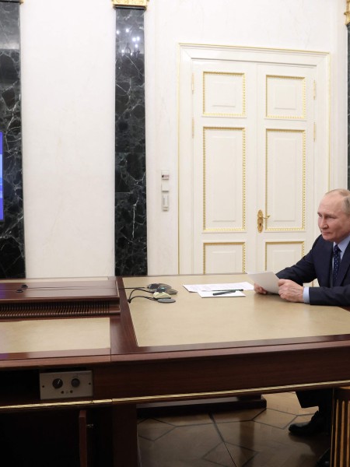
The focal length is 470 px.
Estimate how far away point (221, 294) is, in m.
2.098
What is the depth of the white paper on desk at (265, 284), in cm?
205.3
